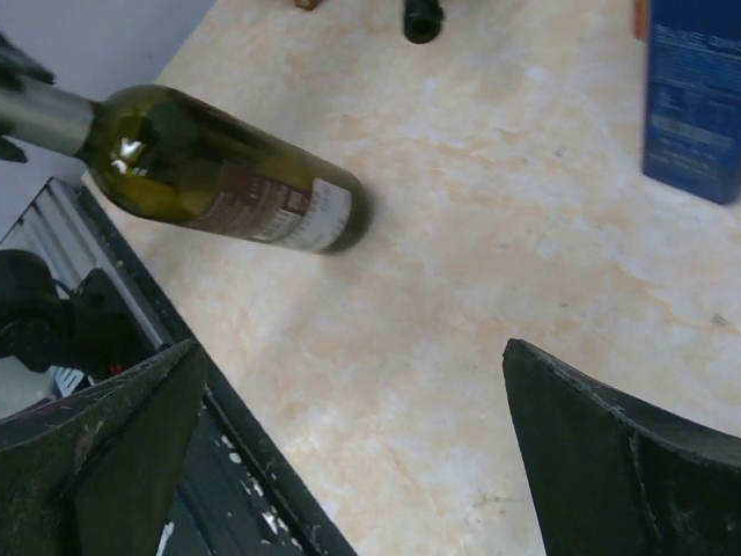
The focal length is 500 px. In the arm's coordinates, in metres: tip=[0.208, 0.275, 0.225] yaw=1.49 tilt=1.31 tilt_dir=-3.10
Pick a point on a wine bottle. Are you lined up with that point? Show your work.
Wine bottle: at (195, 170)
Where the gripper would land if lowered straight down: (500, 430)
Error right in the image ≈ -0.109 m
Error up in the image ≈ 0.119 m
Image right, in the arm's axes = (cos(yaw), sin(yaw)) = (cos(1.49), sin(1.49)) = (0.081, 0.997)
Image up, in the arm's axes = (-sin(yaw), cos(yaw)) = (-0.997, 0.081)
Move = error right × image right + error up × image up = -0.109 × (0.081, 0.997) + 0.119 × (-0.997, 0.081) = (-0.127, -0.099) m
Target = tip + move = (0.208, 0.275) + (-0.127, -0.099) = (0.081, 0.176) m
Distance to move = √((-0.127)² + (-0.099)²) = 0.161 m
Lined up (within 0.02 m)? 0.161 ≥ 0.02, so no
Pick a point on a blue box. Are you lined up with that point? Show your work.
Blue box: at (723, 43)
Where the gripper would land if lowered straight down: (500, 430)
Error right in the image ≈ 0.134 m
Error up in the image ≈ 0.127 m
Image right, in the arm's axes = (cos(yaw), sin(yaw)) = (cos(1.49), sin(1.49)) = (0.081, 0.997)
Image up, in the arm's axes = (-sin(yaw), cos(yaw)) = (-0.997, 0.081)
Move = error right × image right + error up × image up = 0.134 × (0.081, 0.997) + 0.127 × (-0.997, 0.081) = (-0.116, 0.144) m
Target = tip + move = (0.208, 0.275) + (-0.116, 0.144) = (0.092, 0.419) m
Distance to move = √((-0.116)² + 0.144²) = 0.185 m
Lined up (within 0.02 m)? 0.185 ≥ 0.02, so no
